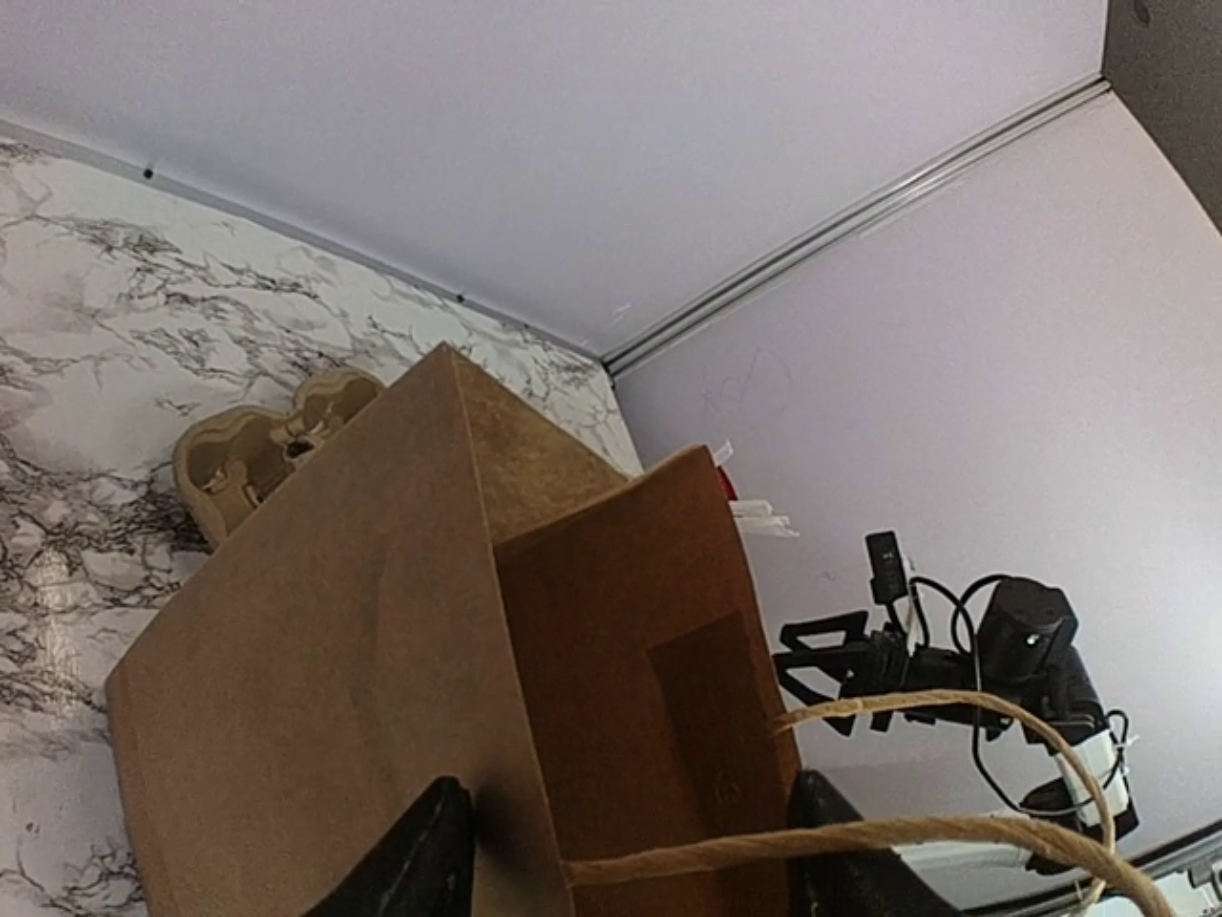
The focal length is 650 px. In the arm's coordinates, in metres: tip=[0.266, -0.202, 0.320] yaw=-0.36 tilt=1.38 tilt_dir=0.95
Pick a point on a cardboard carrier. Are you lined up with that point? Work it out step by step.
Cardboard carrier: pixel (455, 597)
Where the gripper would land if lowered straight down: (140, 854)
Error right in the image ≈ -0.027 m, after correcting for the viewing angle (in raw pixels, the point is right of the landing spot)
Error up in the image ≈ 0.034 m
Image right, in the arm's axes = (cos(yaw), sin(yaw)) = (cos(-0.36), sin(-0.36)) = (0.936, -0.352)
Image up, in the arm's axes = (-sin(yaw), cos(yaw)) = (0.352, 0.936)
Move = error right × image right + error up × image up = -0.027 × (0.936, -0.352) + 0.034 × (0.352, 0.936) = (-0.013, 0.041) m
New position = tip + move = (0.266, -0.202) + (-0.013, 0.041) = (0.253, -0.161) m
Length of the move = √((-0.013)² + 0.041²) = 0.043 m
Lined up (within 0.02 m)? 0.043 ≥ 0.02, so no
